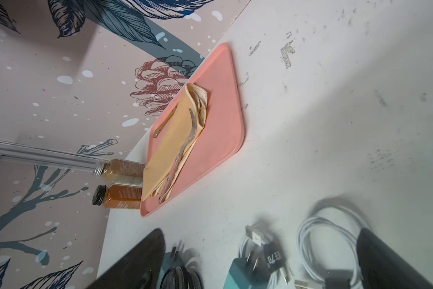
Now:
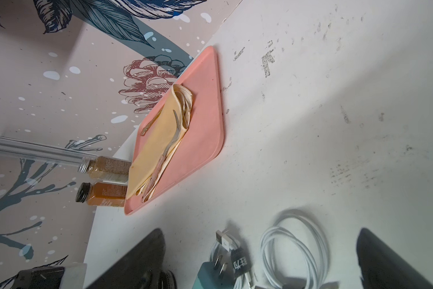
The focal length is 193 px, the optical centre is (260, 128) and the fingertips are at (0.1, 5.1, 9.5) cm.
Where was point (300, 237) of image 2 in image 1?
[344, 226]
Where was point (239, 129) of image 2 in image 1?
[261, 123]
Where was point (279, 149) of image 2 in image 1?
[307, 139]
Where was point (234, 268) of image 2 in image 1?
[269, 263]
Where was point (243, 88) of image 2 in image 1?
[262, 81]
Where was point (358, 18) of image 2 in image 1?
[387, 0]
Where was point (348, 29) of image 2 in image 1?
[376, 12]
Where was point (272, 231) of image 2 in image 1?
[310, 222]
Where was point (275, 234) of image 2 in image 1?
[314, 224]
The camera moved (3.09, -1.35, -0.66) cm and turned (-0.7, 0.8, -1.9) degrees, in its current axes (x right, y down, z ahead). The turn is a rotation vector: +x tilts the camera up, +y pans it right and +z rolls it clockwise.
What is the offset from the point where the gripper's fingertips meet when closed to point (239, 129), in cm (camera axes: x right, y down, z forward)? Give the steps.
Match in image 1: (261, 123)
Lens distortion: small
Corrected for the turn = (261, 123) rotated by (0.7, -0.8, 1.9) degrees = (259, 121)
Disparity in x = 259 - 239 = 20 px
Pixels from centre = 259 - 260 = -1 px
Depth = (focal length * move right - pixels from centre * move ahead) / disparity = (193 * 3.09 - (-1) * (-0.66)) / 20 = (596.37 - 0.66) / 20 = 595.71 / 20 = 29.8 cm
Right of the camera = (x - centre x) * depth / focal length = (239 - 260) * 29.8 / 193 = -3.2 cm
Down from the camera = (y - centre y) * depth / focal length = (129 - 128) * 29.8 / 193 = 0.2 cm
Offset = (right, down, depth) - fingertips = (-3.2, 0.2, 29.8) - (0.1, 5.1, 9.5) = (-3.3, -4.9, 20.3) cm
Between the fingers? no
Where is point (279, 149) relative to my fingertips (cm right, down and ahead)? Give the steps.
Match in image 1: (307, 139)
Lens distortion: small
Corrected for the turn = (307, 139) rotated by (0.7, -0.8, 1.9) degrees = (304, 138)
Disparity in x = 304 - 279 = 25 px
Pixels from centre = 304 - 260 = 44 px
Depth = (focal length * move right - pixels from centre * move ahead) / disparity = (193 * 3.09 - 44 * (-0.66)) / 25 = (596.37 - (-29.04)) / 25 = 625.41 / 25 = 25.0 cm
Right of the camera ≈ 2.5 cm
Down from the camera ≈ 2.5 cm
Offset = (right, down, depth) - fingertips = (2.5, 2.5, 25.0) - (0.1, 5.1, 9.5) = (2.4, -2.6, 15.5) cm
Between the fingers? no
